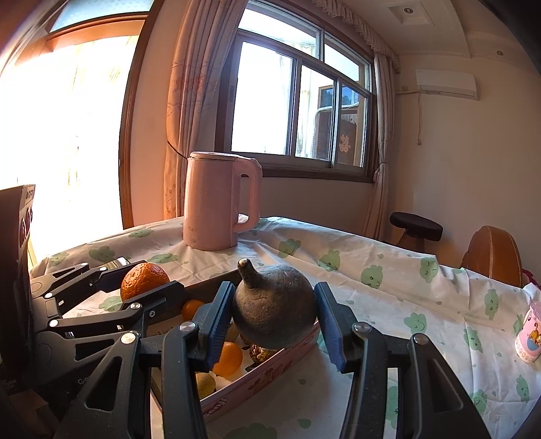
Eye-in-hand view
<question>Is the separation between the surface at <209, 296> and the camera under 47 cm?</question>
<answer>yes</answer>
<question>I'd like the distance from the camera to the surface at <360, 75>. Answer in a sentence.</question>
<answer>It's about 180.0 cm away.</answer>
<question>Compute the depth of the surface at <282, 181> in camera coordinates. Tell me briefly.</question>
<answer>About 145.8 cm.</answer>
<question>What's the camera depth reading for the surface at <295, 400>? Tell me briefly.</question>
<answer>15.5 cm, roughly.</answer>
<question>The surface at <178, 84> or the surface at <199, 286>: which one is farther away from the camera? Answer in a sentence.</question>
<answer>The surface at <178, 84> is the more distant one.</answer>
